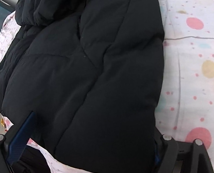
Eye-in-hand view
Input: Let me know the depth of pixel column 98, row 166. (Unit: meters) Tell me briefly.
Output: The camera sees pixel column 98, row 166 at a depth of 0.085 m.
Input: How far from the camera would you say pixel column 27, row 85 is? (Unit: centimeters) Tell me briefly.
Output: The distance from the camera to pixel column 27, row 85 is 14.1 cm.
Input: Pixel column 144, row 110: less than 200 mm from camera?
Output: yes
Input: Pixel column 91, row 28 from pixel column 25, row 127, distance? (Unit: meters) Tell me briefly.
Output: Taking depth into account, pixel column 91, row 28 and pixel column 25, row 127 are 0.126 m apart.
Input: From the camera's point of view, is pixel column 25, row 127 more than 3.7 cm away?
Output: yes
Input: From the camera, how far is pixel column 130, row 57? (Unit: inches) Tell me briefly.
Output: Along the camera's viewing axis, pixel column 130, row 57 is 4.3 in out.
